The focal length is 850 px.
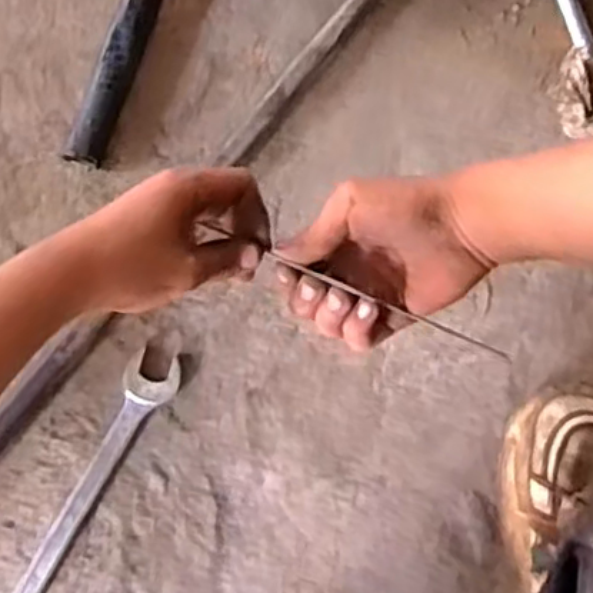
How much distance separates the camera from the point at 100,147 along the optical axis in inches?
24.82

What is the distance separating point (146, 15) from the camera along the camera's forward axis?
2.062 feet

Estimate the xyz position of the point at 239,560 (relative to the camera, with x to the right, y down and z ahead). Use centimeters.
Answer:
(-4.2, 18.3, 65.0)

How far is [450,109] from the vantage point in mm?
660

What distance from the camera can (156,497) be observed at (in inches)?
25.40

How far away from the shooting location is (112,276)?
42.7cm

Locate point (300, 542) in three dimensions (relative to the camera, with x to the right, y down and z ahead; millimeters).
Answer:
(2, 170, 651)

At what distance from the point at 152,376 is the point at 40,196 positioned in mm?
162

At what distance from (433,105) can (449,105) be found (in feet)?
0.041

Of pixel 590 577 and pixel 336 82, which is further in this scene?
pixel 336 82

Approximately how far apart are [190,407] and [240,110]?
0.749 ft

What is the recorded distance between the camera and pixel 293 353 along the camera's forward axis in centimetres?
64.9

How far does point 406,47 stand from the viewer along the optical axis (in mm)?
663

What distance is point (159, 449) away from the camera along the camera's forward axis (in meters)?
0.644

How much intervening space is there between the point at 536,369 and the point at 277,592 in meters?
0.249

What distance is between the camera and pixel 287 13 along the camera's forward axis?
65.7cm

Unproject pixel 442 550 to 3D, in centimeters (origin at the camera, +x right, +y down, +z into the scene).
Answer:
(10.5, 17.7, 66.0)

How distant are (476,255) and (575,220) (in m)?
0.069

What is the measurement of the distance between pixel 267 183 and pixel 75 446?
239mm
